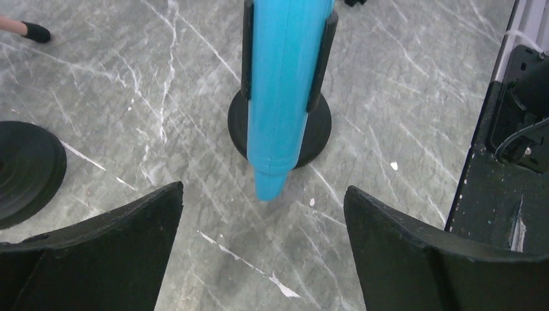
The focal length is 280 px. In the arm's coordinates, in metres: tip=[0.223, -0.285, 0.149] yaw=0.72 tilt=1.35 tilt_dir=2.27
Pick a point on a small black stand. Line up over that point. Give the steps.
Small black stand: at (33, 157)
Where the gripper would land: (255, 237)
Offset right in the picture ≈ -0.217 m
Offset up in the picture ≈ 0.065 m
Picture right, in the arm's axes = (cos(yaw), sin(yaw)) = (cos(0.72), sin(0.72)) = (0.752, 0.659)
Picture up, in the arm's axes = (-sin(yaw), cos(yaw)) = (-0.659, 0.752)
Move = offset right × picture right + offset up × picture up = -0.217 × (0.752, 0.659) + 0.065 × (-0.659, 0.752) = (-0.206, -0.094) m
Goal = tip + move = (0.223, -0.285) + (-0.206, -0.094) = (0.017, -0.379) m
Length of the move = √((-0.206)² + (-0.094)²) = 0.226 m
Lined up before moving (within 0.02 m)? 0.226 ≥ 0.02, so no
